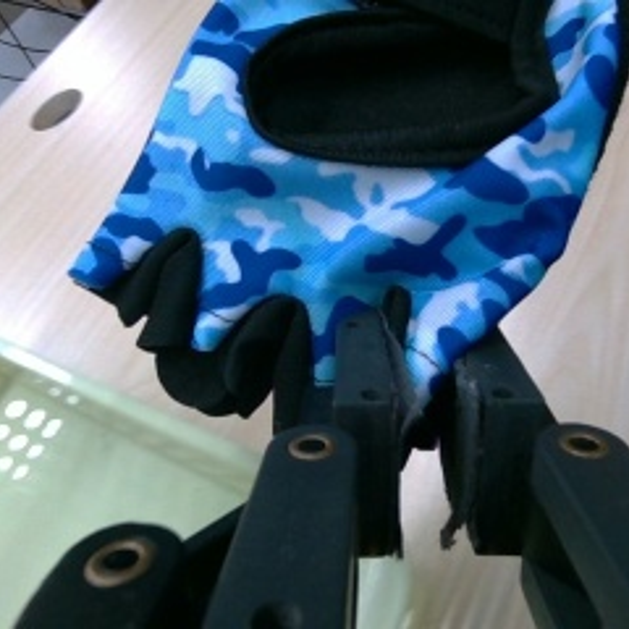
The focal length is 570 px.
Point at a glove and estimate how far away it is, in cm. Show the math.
Pixel: (365, 166)
Opposite edges: (114, 208), (577, 208)
Apparent span = 577 - 114 = 463 px
Actual span ≈ 7.6 cm
Distance = focal length × actual span / apparent span = 570 × 7.6 / 463 = 9.4 cm
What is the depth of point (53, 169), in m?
0.42
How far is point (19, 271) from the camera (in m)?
0.36
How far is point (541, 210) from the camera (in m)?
0.09
